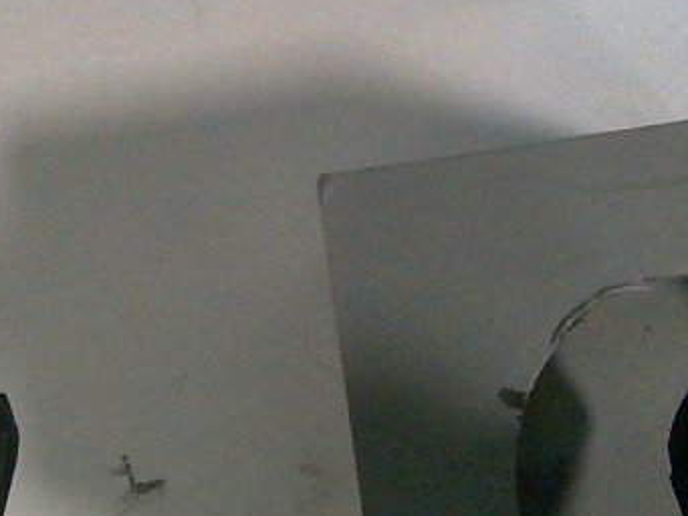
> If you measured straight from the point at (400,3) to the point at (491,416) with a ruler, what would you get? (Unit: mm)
121mm or so.
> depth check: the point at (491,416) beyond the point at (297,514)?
No
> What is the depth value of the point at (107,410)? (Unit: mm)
Its depth is about 185mm.
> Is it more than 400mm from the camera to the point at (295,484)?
No
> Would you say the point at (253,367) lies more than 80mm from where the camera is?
Yes
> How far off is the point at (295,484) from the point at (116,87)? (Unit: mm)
Straight line: 104mm.
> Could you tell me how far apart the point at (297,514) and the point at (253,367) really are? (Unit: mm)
Estimated: 34mm.
